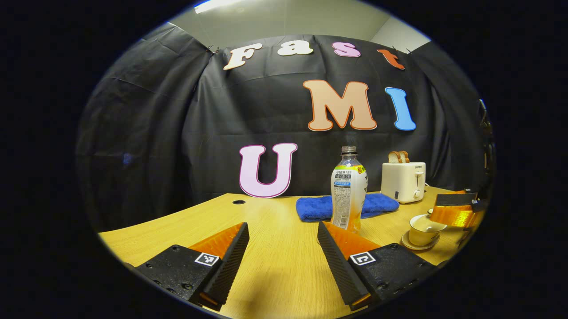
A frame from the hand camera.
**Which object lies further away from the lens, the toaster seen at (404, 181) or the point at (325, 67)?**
The point at (325, 67).

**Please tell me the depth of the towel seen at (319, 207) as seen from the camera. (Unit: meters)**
Roughly 0.401 meters.

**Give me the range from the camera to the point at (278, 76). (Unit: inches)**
Roughly 28.0 inches.

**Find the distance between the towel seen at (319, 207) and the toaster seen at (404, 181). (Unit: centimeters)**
Roughly 37.1 centimeters.

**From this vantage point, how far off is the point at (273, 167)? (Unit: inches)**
Roughly 29.1 inches.

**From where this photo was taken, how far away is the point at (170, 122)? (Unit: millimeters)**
Roughly 551 millimeters.

